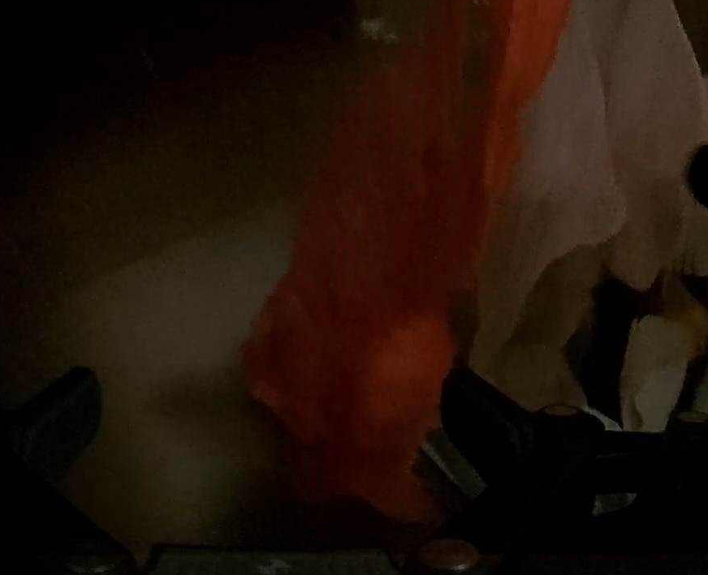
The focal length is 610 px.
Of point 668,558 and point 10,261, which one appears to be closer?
point 668,558

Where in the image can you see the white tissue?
(602, 113)

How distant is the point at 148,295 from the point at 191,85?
7.7 cm

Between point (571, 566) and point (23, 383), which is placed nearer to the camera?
point (571, 566)

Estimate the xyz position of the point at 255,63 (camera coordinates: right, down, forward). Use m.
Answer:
(-0.035, -0.081, 0.205)

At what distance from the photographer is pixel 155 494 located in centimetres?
18.2

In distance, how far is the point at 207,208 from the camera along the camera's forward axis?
0.197 metres

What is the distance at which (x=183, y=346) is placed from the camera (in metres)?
0.190

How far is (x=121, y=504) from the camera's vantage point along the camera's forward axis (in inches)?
7.05

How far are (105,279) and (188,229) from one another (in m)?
0.033

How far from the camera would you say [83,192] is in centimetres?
19.0

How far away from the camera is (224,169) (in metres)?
0.199

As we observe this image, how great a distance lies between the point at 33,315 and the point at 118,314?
0.030 meters

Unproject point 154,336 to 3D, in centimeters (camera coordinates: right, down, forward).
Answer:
(-6.4, 1.7, 18.9)

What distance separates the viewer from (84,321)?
185 millimetres

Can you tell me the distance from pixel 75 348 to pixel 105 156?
68mm

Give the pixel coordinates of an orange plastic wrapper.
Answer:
(407, 195)

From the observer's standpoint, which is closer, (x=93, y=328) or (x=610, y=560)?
(x=610, y=560)

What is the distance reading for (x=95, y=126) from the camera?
193mm
